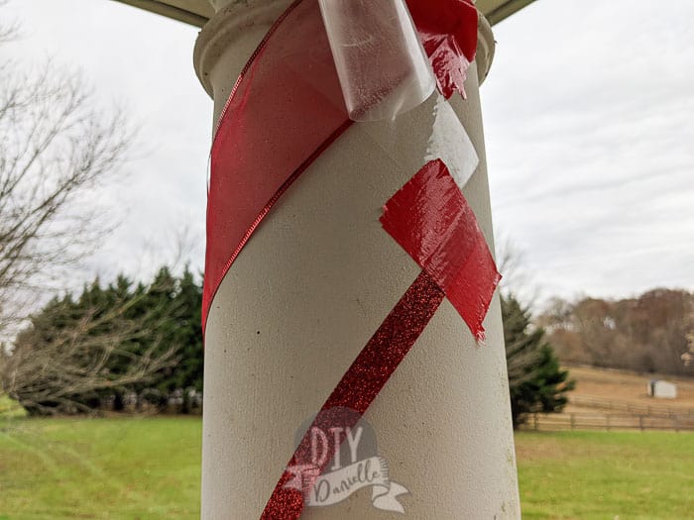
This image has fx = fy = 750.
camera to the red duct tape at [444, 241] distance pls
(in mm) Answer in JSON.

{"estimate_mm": 426}

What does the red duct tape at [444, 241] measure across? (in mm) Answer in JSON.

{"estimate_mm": 41}

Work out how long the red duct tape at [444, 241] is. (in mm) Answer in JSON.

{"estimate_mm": 100}

